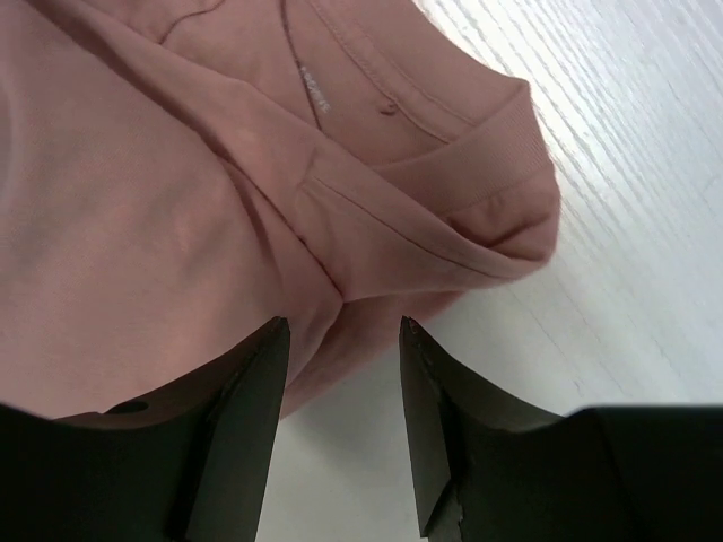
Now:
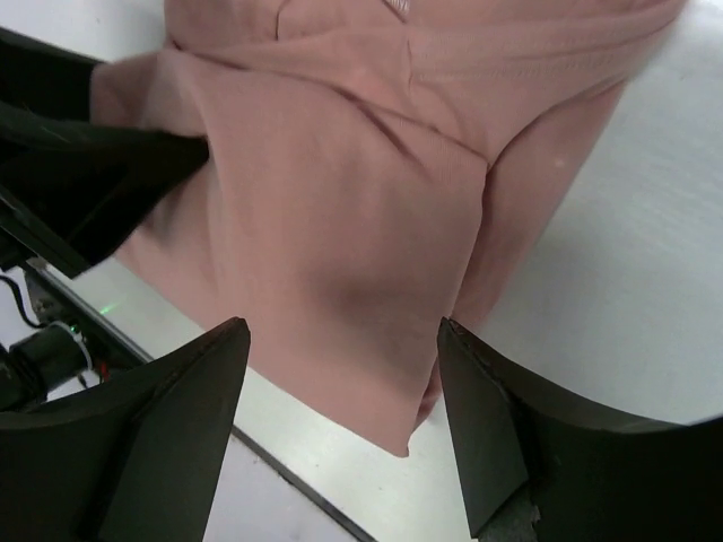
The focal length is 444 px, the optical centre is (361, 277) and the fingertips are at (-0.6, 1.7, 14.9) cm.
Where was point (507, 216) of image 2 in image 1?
[338, 351]
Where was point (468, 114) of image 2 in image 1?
[342, 250]
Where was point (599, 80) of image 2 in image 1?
[445, 288]
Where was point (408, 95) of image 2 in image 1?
[291, 196]
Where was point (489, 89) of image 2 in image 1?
[371, 242]
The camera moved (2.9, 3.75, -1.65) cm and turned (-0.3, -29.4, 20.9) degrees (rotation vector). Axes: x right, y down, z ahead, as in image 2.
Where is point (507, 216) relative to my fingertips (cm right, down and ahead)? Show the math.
Match in image 1: (338, 351)
Lens distortion: small
Corrected for the turn = (338, 351) rotated by (0.3, 29.4, -20.9) degrees = (609, 316)
Parallax in x = 609 - 507 = 102 px
Pixels from centre = 609 - 361 = 248 px
Depth = (focal length * move right - pixels from centre * move ahead) / parallax = (444 * 2.9 - 248 * (-1.65)) / 102 = (1287.6 - (-409.2)) / 102 = 1696.8 / 102 = 16.6 cm
Right of the camera = (x - centre x) * depth / focal length = (507 - 361) * 16.6 / 444 = 5.5 cm
Down from the camera = (y - centre y) * depth / focal length = (216 - 277) * 16.6 / 444 = -2.3 cm
From the fingertips = (right, down, depth) - fingertips = (5.5, -2.3, 16.6) - (-0.6, 1.7, 14.9) = (6.1, -4.0, 1.7) cm
Between the fingers? no
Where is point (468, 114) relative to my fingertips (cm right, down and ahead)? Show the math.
Match in image 1: (342, 250)
Lens distortion: small
Corrected for the turn = (342, 250) rotated by (0.3, 29.4, -20.9) degrees = (570, 209)
Parallax in x = 570 - 468 = 102 px
Pixels from centre = 570 - 361 = 209 px
Depth = (focal length * move right - pixels from centre * move ahead) / parallax = (444 * 2.9 - 209 * (-1.65)) / 102 = (1287.6 - (-344.85)) / 102 = 1632.45 / 102 = 16.0 cm
Right of the camera = (x - centre x) * depth / focal length = (468 - 361) * 16.0 / 444 = 3.9 cm
Down from the camera = (y - centre y) * depth / focal length = (114 - 277) * 16.0 / 444 = -5.9 cm
From the fingertips = (right, down, depth) - fingertips = (3.9, -5.9, 16.0) - (-0.6, 1.7, 14.9) = (4.5, -7.6, 1.1) cm
Between the fingers? no
